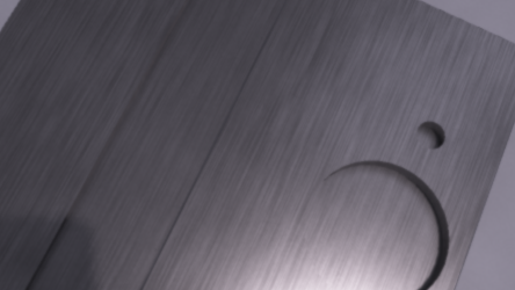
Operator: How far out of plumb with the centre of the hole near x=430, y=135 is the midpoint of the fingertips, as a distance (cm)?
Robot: 9
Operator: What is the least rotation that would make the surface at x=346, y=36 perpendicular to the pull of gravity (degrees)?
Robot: 0
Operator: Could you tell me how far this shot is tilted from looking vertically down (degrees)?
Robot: 17
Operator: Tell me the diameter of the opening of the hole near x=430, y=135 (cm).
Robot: 1
